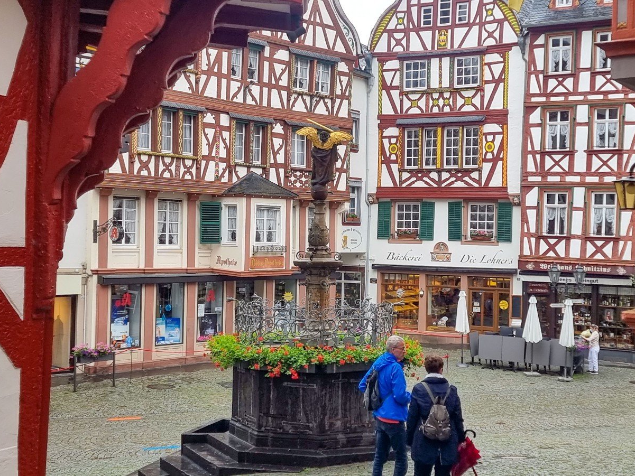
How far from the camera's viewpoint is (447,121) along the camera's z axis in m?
27.7

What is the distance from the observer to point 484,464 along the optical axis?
33.9 feet

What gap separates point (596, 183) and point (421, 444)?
19959mm

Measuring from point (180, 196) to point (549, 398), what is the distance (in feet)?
40.3

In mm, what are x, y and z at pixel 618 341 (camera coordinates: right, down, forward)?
(9675, 3312, 24535)

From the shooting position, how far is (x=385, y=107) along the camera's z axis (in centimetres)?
2910

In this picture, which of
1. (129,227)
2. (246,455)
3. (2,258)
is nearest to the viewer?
(2,258)

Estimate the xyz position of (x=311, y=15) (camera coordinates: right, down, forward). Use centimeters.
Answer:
(-21, -766, 2683)

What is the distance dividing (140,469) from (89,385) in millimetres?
9106

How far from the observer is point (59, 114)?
3489 mm

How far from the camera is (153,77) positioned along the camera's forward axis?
400cm

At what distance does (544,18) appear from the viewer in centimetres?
2583

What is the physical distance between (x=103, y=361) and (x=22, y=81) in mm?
17359

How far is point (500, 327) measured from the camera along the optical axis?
24.1 m

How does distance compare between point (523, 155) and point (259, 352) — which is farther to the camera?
point (523, 155)

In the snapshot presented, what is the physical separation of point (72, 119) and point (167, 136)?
65.4 ft

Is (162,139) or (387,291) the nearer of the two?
(162,139)

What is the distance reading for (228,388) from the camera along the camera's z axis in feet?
62.2

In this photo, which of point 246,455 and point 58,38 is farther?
point 246,455

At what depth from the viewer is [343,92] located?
27.7 meters

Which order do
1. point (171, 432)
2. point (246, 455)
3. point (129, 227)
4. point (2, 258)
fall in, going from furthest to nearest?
point (129, 227), point (171, 432), point (246, 455), point (2, 258)

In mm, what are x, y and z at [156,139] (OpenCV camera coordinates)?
(-4583, -2825, 22500)

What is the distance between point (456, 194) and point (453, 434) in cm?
2112
